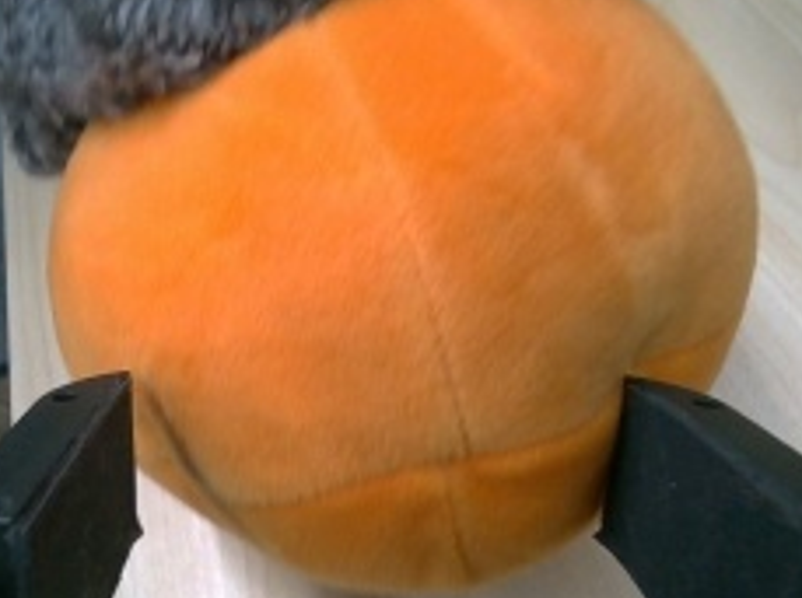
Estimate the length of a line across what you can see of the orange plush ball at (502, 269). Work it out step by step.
Physical size ≈ 10.0 cm
Edge pixels: (50, 269), (751, 269)
Size in the image = 751 - 50 = 701 px
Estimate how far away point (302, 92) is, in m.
0.102
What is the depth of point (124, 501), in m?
0.093
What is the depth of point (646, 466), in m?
0.089
